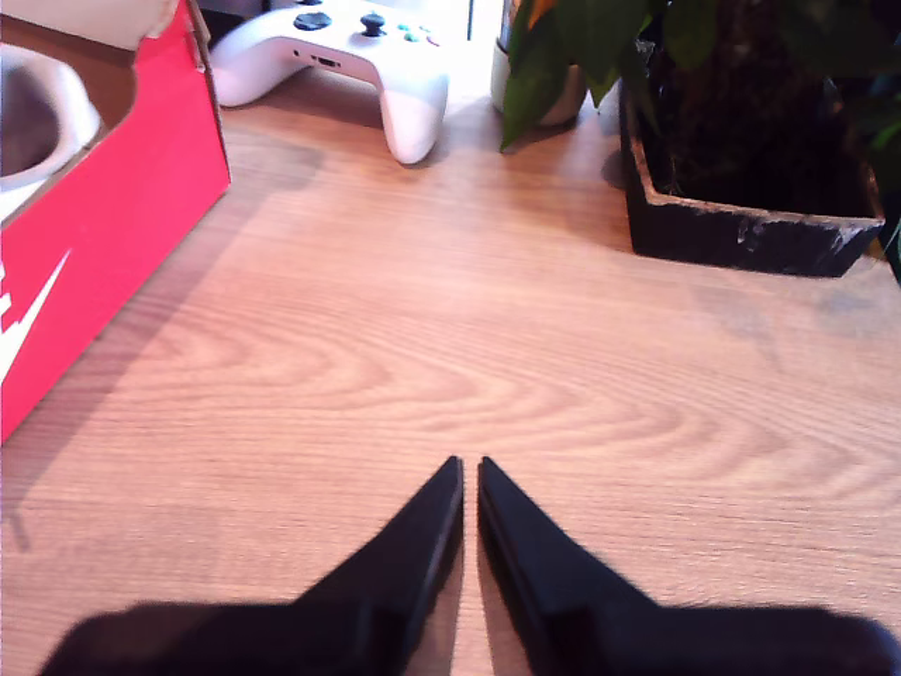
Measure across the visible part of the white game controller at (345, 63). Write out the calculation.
Real size ≈ 14.1 cm
Endpoints: (236, 29), (448, 96)
Size in pixels = sqrt((448 - 236)^2 + (96 - 29)^2) = 222 px
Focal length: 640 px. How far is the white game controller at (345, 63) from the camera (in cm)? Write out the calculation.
Depth = focal length * real size / size in pixels = 640 * 14.1 / 222 = 40.6 cm
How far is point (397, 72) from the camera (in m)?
0.377
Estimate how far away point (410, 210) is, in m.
0.367
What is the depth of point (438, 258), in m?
0.344
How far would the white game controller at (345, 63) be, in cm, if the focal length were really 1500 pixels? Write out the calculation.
Depth = focal length * real size / size in pixels = 1500 * 14.1 / 222 = 95.3 cm
